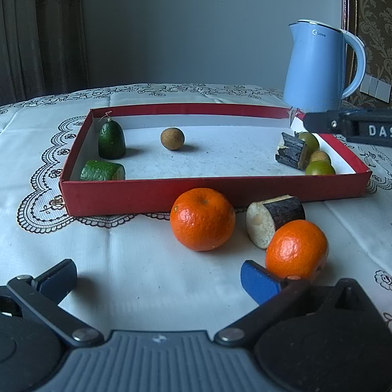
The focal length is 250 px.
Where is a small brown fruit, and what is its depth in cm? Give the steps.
Location: (172, 138)
Opposite edges: (160, 139), (185, 139)
Apparent size = 185 − 160 = 25 px
Actual size ≈ 2.8 cm
Distance = focal length × actual size / apparent size = 250 × 2.8 / 25 = 28.0 cm
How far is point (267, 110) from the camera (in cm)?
34.4
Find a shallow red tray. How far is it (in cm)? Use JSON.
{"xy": [144, 198], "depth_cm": 18.5}
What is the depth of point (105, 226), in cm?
19.0
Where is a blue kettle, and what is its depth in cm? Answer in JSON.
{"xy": [321, 66], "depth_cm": 41.3}
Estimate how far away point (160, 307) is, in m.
0.14
